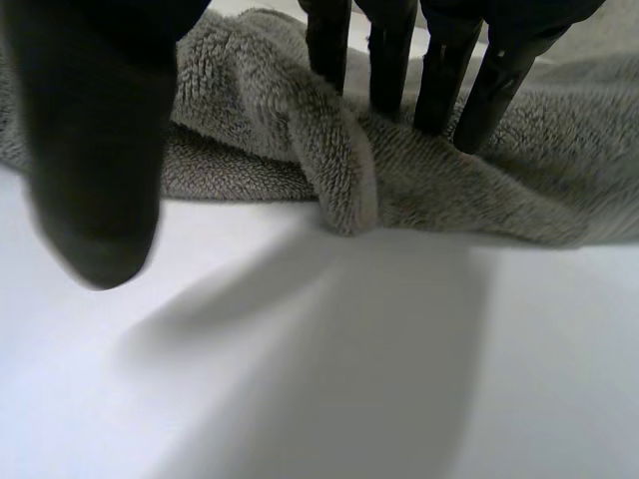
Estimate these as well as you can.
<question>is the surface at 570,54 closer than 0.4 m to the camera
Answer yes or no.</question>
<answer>no</answer>
